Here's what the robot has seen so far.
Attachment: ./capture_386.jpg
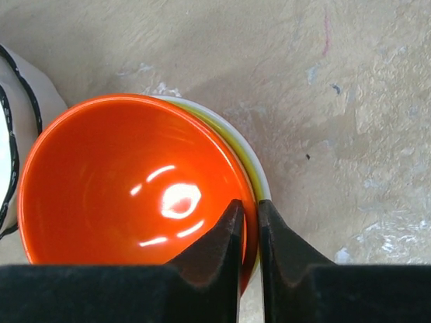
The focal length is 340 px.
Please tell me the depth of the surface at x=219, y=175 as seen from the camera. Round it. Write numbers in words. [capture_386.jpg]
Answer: seventeen centimetres
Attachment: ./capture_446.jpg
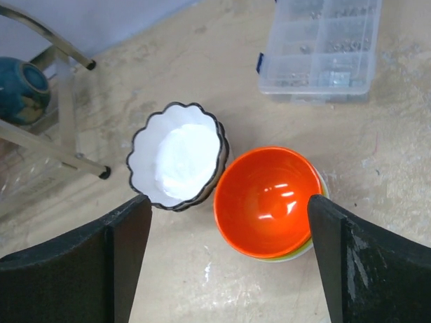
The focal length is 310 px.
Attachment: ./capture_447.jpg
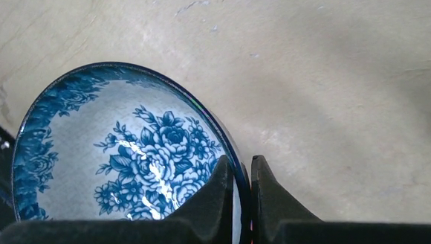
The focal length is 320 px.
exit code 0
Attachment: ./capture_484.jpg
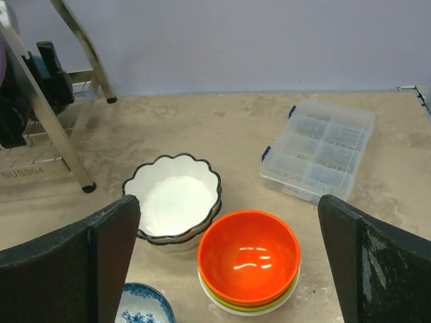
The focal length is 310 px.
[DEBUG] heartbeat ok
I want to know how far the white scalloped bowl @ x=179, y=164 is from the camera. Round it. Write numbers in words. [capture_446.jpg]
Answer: forty-two centimetres
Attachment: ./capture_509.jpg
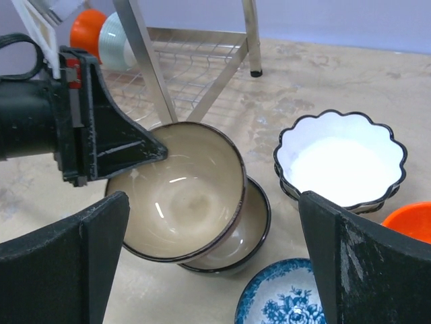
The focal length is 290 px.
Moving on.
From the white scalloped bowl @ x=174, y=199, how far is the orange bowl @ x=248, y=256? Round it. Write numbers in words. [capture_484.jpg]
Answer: fifteen centimetres
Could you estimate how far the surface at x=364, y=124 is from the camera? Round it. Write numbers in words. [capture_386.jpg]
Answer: twenty centimetres
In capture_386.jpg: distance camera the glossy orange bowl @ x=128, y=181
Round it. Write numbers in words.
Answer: eighteen centimetres
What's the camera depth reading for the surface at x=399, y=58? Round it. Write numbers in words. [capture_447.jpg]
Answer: twenty-two centimetres
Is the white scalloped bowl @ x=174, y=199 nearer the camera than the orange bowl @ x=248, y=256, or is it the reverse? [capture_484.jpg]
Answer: the orange bowl
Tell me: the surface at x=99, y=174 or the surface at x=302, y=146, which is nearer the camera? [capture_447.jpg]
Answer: the surface at x=99, y=174
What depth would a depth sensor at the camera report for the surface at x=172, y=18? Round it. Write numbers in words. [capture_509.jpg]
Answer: seventy-seven centimetres
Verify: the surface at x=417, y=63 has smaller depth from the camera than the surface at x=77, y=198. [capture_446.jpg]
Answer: yes
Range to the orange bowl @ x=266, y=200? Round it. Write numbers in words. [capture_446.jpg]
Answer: thirty-three centimetres
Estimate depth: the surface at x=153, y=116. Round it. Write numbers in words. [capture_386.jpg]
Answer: fifteen centimetres
